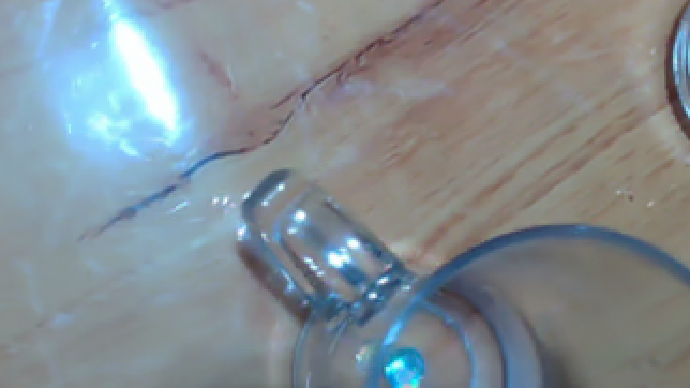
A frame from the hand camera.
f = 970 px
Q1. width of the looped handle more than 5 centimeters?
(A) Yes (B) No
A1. B

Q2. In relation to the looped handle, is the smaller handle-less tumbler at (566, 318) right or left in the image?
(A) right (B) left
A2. A

